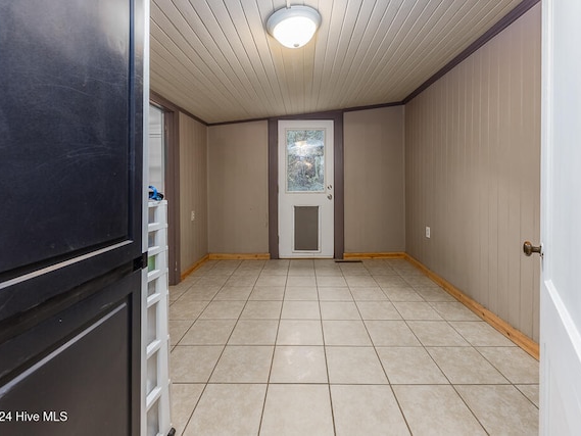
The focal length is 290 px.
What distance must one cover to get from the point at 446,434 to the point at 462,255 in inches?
71.5

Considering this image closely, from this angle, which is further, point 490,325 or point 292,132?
point 292,132

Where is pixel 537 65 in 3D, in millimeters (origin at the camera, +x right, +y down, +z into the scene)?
(1474, -907, 1704)

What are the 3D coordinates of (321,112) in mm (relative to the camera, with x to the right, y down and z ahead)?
(449, -1522, 4234)

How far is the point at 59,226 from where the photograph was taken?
57cm

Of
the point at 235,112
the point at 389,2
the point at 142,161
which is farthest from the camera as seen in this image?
the point at 235,112

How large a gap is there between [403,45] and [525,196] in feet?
4.76

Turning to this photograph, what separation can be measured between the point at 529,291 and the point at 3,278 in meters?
2.41

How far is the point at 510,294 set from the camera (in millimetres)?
1999

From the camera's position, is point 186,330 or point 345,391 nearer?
point 345,391

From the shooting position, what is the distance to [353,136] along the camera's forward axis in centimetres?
423

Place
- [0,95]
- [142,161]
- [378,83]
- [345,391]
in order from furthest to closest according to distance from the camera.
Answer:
1. [378,83]
2. [345,391]
3. [142,161]
4. [0,95]

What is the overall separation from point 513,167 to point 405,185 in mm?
2170

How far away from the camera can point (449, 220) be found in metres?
2.89

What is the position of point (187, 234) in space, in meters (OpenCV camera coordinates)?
(-1.28, 0.20, 3.70)

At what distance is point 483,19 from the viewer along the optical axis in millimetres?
1983

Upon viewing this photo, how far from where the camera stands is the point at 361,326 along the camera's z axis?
2.20 metres

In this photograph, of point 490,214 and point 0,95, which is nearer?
point 0,95

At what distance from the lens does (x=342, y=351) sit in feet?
6.09

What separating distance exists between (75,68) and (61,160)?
0.19 meters

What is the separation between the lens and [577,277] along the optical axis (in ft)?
1.86

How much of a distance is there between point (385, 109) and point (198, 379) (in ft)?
13.0

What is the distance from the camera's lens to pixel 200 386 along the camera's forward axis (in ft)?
5.10
